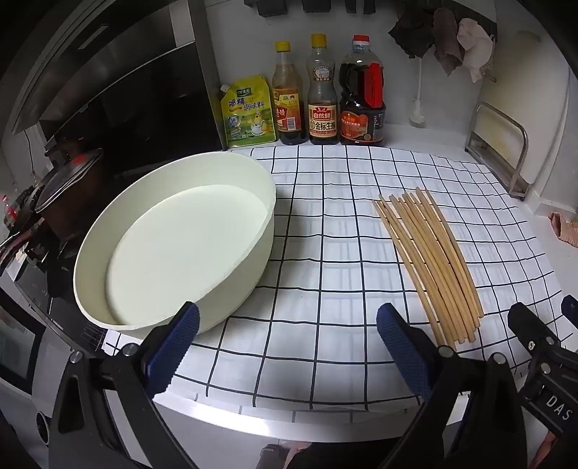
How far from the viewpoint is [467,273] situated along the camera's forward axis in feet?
0.70

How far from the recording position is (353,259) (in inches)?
9.99

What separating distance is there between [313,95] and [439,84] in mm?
334

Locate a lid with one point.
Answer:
(68, 180)

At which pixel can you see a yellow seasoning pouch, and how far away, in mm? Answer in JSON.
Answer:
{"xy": [247, 112], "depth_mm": 467}

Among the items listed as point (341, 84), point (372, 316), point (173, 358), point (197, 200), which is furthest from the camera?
point (341, 84)

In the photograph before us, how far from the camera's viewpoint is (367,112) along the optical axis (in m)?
0.36

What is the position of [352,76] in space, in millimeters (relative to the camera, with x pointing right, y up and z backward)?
(126, 328, -334)

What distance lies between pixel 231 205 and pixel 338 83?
0.35 metres

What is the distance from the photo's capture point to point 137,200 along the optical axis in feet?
1.02

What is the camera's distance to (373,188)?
0.34 m

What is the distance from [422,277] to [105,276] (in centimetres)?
42.8

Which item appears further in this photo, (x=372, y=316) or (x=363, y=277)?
(x=363, y=277)

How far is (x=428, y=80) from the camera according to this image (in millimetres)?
347

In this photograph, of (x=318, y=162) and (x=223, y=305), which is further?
(x=318, y=162)

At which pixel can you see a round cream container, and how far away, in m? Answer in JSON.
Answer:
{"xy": [173, 238], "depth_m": 0.277}

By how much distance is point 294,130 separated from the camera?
45.0cm

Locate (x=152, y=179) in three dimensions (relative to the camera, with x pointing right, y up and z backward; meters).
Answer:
(-0.233, 0.107, -0.316)

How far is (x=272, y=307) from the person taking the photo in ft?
0.73

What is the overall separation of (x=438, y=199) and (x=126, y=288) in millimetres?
492
